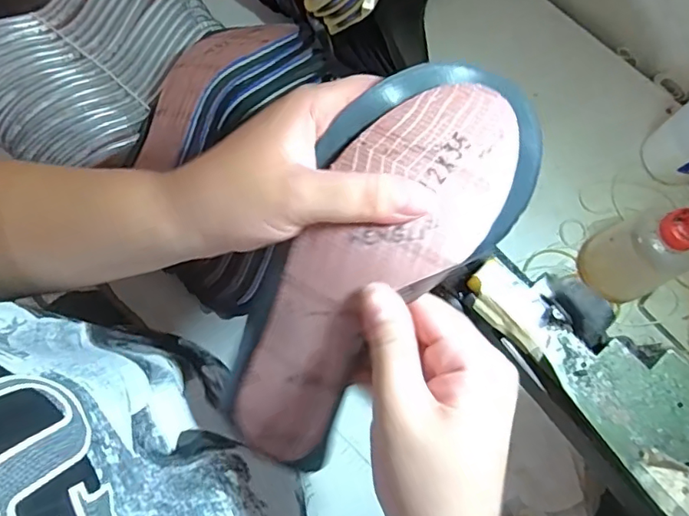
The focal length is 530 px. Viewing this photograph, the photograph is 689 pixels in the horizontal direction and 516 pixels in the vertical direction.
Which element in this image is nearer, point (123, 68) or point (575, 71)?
point (123, 68)

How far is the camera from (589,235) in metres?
0.489

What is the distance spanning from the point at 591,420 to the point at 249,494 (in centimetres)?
19.3

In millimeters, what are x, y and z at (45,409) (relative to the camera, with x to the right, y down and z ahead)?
(-122, 62, 217)

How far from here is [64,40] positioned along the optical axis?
0.482m

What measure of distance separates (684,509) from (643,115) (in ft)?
1.258

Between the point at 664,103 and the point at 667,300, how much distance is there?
0.196 metres

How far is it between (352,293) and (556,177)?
339 millimetres

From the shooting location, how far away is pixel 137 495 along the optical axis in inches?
9.84

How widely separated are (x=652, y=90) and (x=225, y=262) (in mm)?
445

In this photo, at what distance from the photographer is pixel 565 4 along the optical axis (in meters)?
0.541

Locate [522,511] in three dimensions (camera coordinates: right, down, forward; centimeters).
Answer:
(14.7, 20.8, 43.4)

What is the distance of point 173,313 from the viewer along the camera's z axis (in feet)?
1.767

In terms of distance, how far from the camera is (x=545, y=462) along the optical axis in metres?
0.435

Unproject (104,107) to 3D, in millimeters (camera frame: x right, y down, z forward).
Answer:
(-208, -131, 461)

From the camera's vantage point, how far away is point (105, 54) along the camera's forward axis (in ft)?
1.594

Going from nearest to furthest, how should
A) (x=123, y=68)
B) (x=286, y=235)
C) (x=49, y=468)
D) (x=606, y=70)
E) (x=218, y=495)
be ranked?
(x=49, y=468) → (x=286, y=235) → (x=218, y=495) → (x=123, y=68) → (x=606, y=70)

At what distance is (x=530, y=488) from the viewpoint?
1.411ft

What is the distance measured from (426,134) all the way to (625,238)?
0.262m

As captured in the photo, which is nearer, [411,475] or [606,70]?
[411,475]

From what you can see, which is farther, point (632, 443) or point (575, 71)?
point (575, 71)

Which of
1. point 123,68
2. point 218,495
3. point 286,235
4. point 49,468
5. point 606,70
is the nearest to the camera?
point 49,468

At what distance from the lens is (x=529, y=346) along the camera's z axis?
0.970ft
